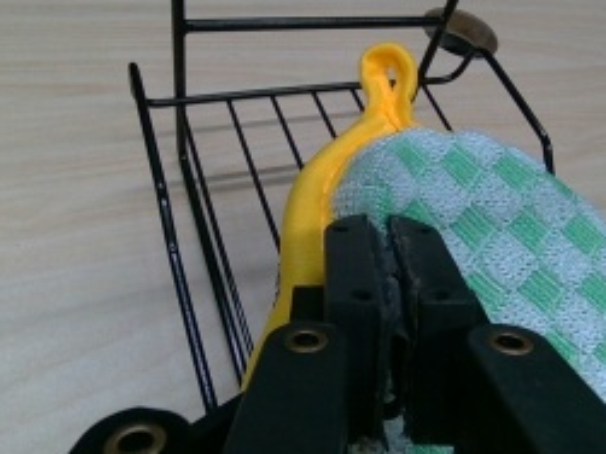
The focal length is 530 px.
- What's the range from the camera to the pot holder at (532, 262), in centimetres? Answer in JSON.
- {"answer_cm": 13.3}
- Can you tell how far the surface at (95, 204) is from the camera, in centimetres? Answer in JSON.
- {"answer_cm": 21.0}
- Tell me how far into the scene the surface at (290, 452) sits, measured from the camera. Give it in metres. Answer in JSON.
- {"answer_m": 0.054}
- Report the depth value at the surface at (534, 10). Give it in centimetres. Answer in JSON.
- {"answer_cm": 35.0}
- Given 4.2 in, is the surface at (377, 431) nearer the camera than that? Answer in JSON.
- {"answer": true}
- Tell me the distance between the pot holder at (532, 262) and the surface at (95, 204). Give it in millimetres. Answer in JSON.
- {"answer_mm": 162}
